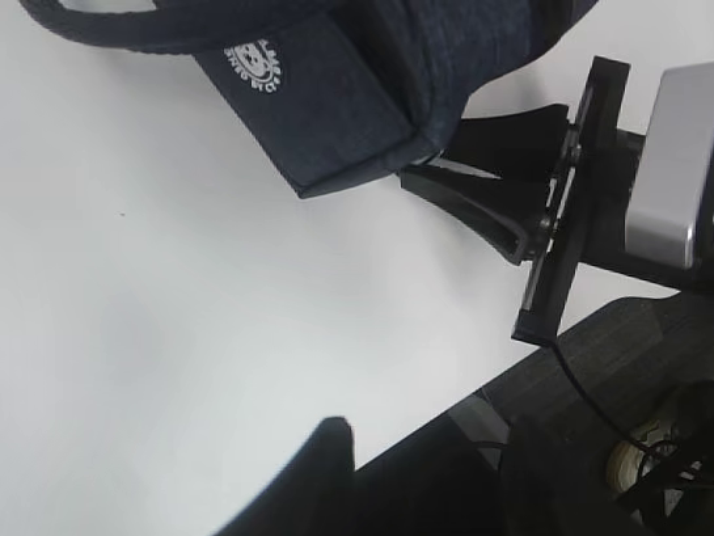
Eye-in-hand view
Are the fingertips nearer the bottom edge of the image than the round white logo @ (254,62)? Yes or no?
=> yes
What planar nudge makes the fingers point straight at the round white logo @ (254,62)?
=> left: 75 mm, then up: 66 mm
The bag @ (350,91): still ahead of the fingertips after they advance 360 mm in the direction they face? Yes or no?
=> no
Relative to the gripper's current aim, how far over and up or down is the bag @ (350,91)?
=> left: 31 mm, then up: 56 mm
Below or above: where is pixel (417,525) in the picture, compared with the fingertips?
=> below
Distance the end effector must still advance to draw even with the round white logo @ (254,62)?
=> 194 mm
